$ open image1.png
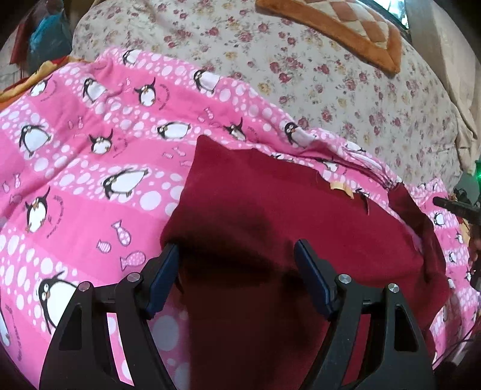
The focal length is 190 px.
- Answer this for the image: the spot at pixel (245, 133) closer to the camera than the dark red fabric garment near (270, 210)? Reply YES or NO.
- NO
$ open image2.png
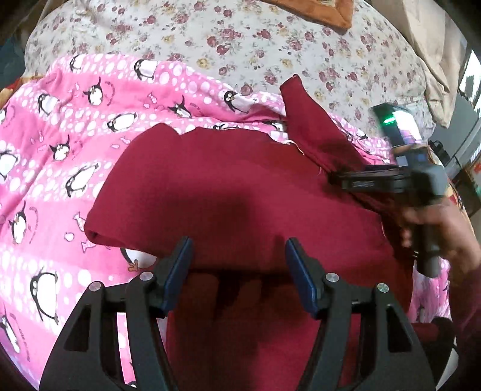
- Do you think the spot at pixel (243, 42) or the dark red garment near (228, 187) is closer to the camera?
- That would be the dark red garment near (228, 187).
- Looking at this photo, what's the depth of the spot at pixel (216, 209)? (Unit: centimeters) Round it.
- 15 centimetres or so.
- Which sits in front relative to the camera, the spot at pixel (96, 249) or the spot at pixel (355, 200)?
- The closer one is the spot at pixel (96, 249).
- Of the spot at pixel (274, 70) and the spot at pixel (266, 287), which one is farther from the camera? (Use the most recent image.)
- Farther: the spot at pixel (274, 70)
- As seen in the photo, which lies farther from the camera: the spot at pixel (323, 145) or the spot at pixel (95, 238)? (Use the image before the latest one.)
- The spot at pixel (323, 145) sits farther back.
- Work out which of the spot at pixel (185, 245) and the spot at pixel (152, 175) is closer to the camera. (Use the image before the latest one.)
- The spot at pixel (185, 245), I think.
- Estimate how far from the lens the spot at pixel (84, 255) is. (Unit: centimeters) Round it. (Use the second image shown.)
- The camera is 12 centimetres from the spot at pixel (84, 255).
